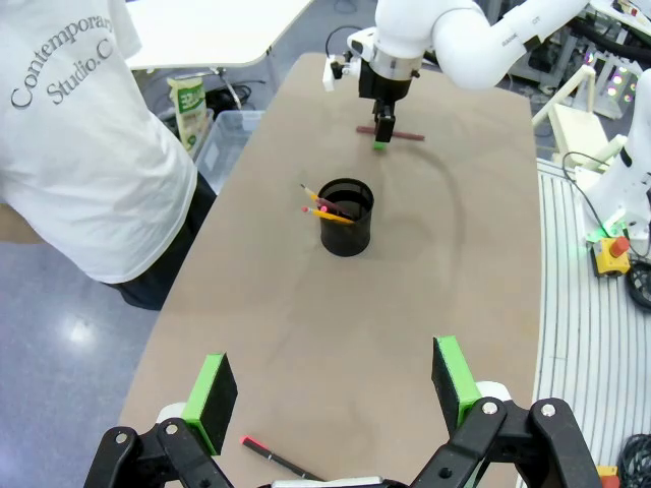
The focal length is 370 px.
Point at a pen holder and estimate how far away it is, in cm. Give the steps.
Location: (344, 239)
Edges: (346, 178), (346, 256)
Span in the image = 256 - 178 = 78 px
Actual span ~ 12.4 cm
Depth = focal length * actual span / span in the image = 370 * 12.4 / 78 = 58.8 cm
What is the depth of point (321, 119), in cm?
75.2
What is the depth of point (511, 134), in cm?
72.1
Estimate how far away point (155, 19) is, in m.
1.128
